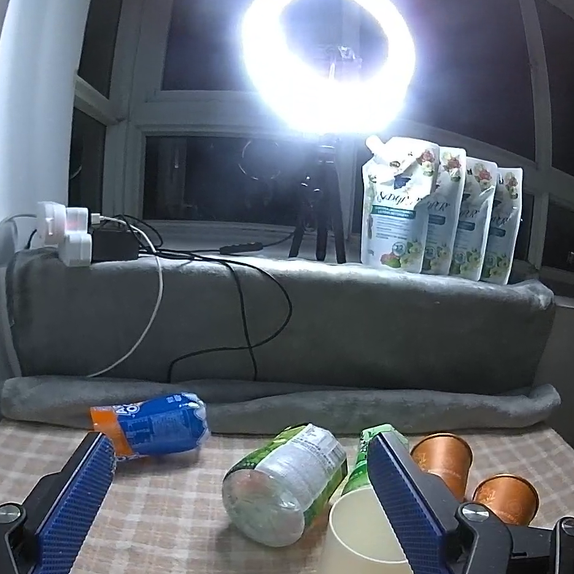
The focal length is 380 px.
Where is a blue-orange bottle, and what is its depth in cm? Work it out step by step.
Position in the image: (154, 427)
Edges: (146, 401), (155, 457)
Apparent size = √((155 − 146)² + (457 − 401)²) = 57 px
Real size ≈ 6.0 cm
Depth = focal length × real size ÷ apparent size = 380 × 6.0 ÷ 57 = 40.0 cm
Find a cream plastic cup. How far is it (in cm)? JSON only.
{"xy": [363, 565], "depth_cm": 17.9}
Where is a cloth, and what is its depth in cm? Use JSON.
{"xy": [157, 541], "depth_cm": 28.9}
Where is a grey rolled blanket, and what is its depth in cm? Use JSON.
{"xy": [280, 406], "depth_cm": 45.3}
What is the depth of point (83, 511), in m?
0.085
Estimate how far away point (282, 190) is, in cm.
118.2
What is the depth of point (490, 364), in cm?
49.3
